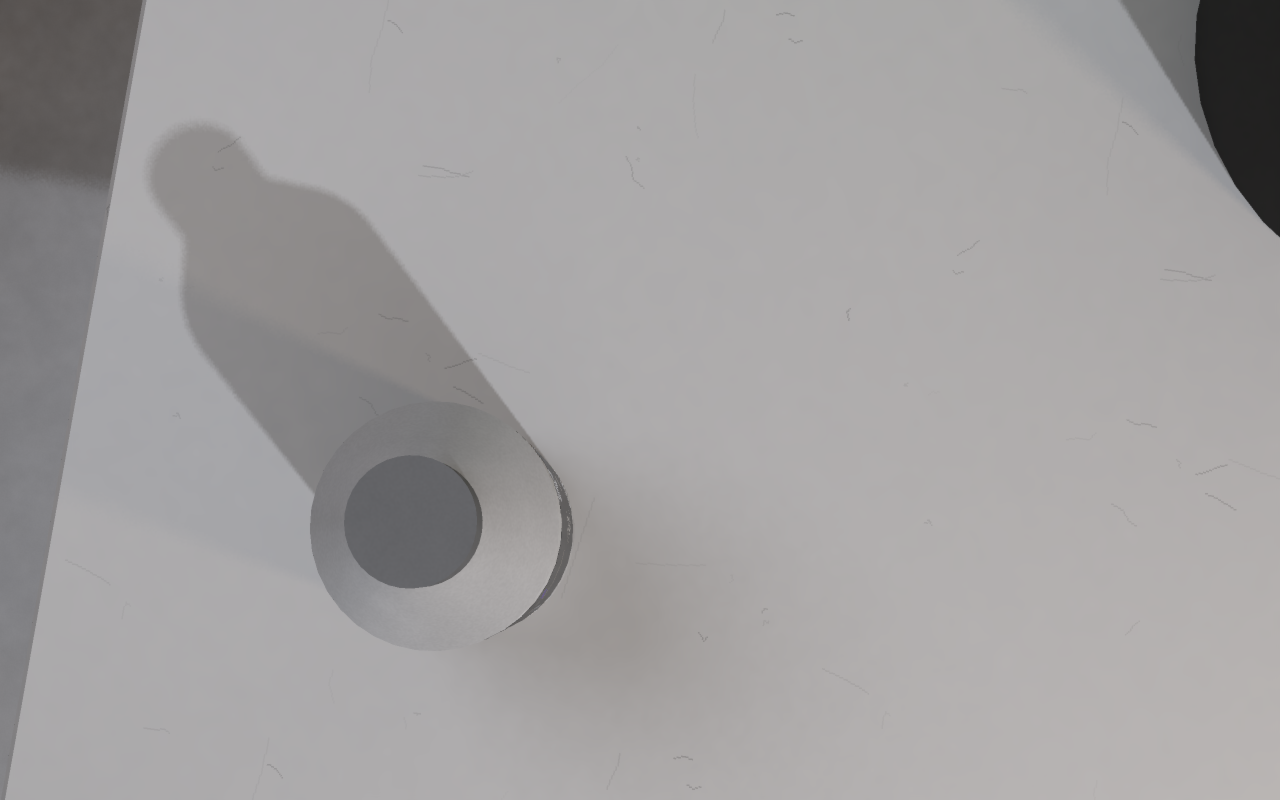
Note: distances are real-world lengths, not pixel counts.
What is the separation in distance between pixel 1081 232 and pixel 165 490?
0.299 meters

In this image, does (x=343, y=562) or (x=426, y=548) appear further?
(x=343, y=562)

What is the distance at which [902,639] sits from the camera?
49.8 centimetres

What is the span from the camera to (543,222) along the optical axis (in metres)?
0.510

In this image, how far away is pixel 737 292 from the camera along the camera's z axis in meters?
0.508

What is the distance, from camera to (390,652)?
1.632ft

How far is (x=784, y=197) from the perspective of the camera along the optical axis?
51.1cm

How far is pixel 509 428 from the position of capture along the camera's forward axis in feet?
1.335

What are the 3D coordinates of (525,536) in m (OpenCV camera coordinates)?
(-0.028, 0.033, 0.394)

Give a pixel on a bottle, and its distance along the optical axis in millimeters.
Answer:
(439, 527), 363 millimeters

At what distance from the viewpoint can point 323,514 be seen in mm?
399

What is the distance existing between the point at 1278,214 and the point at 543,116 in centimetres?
23.1

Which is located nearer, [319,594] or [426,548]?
[426,548]

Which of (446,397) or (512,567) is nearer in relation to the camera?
(512,567)

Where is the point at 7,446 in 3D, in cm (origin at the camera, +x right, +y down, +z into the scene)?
(-45.2, 3.3, 115.4)

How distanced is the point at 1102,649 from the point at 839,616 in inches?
3.21

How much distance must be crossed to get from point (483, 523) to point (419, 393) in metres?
0.132

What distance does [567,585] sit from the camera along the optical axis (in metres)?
0.499
